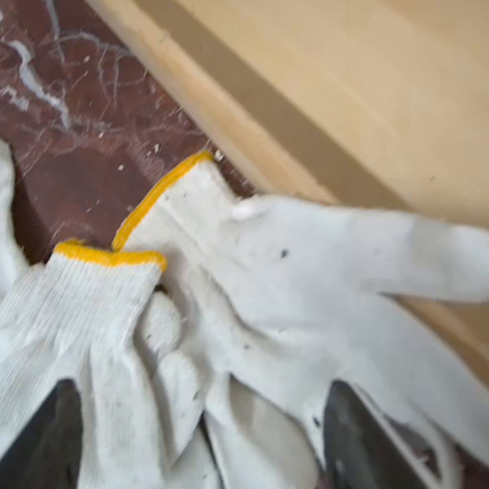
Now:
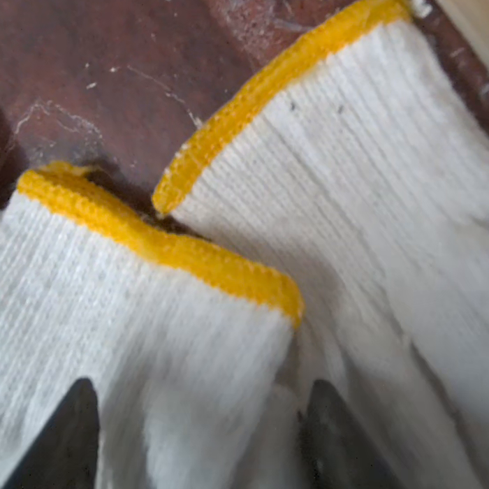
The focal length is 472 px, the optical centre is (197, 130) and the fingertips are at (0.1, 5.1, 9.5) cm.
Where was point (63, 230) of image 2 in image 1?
[73, 264]
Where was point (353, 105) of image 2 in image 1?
[189, 193]
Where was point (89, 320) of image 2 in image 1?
[84, 295]
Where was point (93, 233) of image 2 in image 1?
[86, 262]
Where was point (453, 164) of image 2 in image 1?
[221, 204]
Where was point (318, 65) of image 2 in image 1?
[176, 181]
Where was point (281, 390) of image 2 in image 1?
[157, 292]
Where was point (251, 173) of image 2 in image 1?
[151, 226]
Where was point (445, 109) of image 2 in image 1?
[220, 187]
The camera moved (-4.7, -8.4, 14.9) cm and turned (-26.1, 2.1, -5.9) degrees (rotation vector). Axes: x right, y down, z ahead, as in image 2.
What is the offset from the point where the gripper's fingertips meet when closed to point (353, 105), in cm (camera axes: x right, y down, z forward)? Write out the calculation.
In image 1: (189, 193)
Lens distortion: small
With the camera's turn undone = (189, 193) rotated by (26.1, -2.1, 5.9) degrees = (176, -30)
Disparity in x = 176 - 353 = -177 px
Pixels from centre = 176 - 197 = -21 px
Depth = (focal length * move right - pixels from centre * move ahead) / disparity = (472 * (-4.7) - (-21) * 14.9) / (-177) = (-2218.4 - (-312.9)) / (-177) = -1905.5 / (-177) = 10.8 cm
Right of the camera = (x - centre x) * depth / focal length = (353 - 197) * 10.8 / 472 = 3.6 cm
Down from the camera = (y - centre y) * depth / focal length = (105 - 130) * 10.8 / 472 = -0.6 cm
From the fingertips = (right, down, depth) - fingertips = (3.6, -0.6, 10.8) - (0.1, 5.1, 9.5) = (3.5, -5.7, 1.3) cm
Between the fingers? no
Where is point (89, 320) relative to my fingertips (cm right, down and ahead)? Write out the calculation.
In image 1: (84, 295)
Lens distortion: small
With the camera's turn undone = (84, 295) rotated by (26.1, -2.1, 5.9) degrees = (66, 61)
Disparity in y = 61 - 320 = -259 px
Pixels from centre = 61 - 130 = -69 px
Depth = (focal length * move down - pixels from centre * move ahead) / disparity = (472 * (-8.4) - (-69) * 14.9) / (-259) = (-3964.8 - (-1028.1)) / (-259) = -2936.7 / (-259) = 11.3 cm
Right of the camera ≈ -2.6 cm
Down from the camera ≈ 4.2 cm
From the fingertips = (right, down, depth) - fingertips = (-2.6, 4.2, 11.3) - (0.1, 5.1, 9.5) = (-2.7, -0.9, 1.8) cm
Between the fingers? no
